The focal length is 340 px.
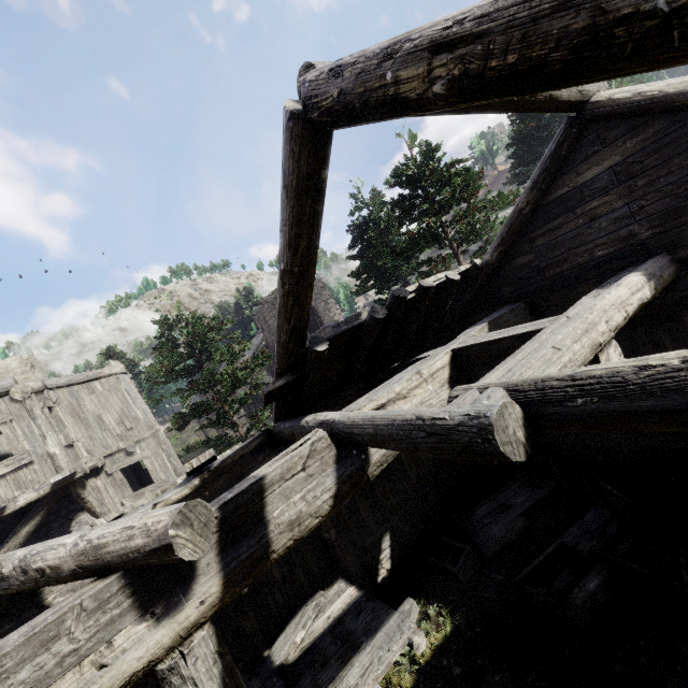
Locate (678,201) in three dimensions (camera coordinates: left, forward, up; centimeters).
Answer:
(-457, 470, 195)

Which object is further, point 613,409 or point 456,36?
point 613,409

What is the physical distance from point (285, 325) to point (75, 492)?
960 centimetres

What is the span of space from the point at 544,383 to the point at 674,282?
14.1ft

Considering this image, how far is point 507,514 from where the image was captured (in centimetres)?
686

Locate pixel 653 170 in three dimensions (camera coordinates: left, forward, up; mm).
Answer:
(-4317, 4805, 2425)

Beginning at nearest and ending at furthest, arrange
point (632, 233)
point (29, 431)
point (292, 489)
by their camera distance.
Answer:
point (292, 489), point (632, 233), point (29, 431)

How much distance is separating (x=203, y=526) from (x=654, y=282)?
18.7 ft

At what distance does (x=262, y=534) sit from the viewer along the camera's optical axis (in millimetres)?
3461

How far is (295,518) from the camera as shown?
3619 millimetres

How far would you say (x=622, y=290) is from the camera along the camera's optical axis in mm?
3979

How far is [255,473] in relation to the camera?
3836 mm

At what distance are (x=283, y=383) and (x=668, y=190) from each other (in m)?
6.00

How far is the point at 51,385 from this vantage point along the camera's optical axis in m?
11.6

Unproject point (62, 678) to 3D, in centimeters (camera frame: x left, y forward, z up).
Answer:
(212, 259, -252)

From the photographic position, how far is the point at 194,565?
3.17 m

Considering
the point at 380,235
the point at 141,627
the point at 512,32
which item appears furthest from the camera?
the point at 380,235

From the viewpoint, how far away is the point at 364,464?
4141mm

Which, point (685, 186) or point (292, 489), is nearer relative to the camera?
point (292, 489)

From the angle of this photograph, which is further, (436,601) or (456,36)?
(436,601)

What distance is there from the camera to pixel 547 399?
2.38 metres

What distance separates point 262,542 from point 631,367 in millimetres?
3403

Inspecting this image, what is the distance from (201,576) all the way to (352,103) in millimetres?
4129
